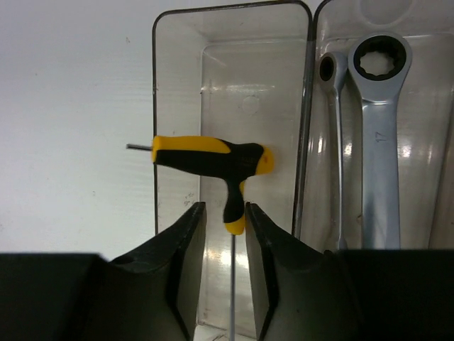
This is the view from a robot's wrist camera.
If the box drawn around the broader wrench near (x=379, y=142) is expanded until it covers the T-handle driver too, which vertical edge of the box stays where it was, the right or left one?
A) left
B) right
B)
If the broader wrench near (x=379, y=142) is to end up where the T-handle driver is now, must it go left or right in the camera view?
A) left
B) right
A)
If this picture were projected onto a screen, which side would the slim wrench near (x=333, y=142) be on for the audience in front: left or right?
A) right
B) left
A)
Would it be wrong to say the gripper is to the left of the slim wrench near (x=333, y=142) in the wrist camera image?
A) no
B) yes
A)
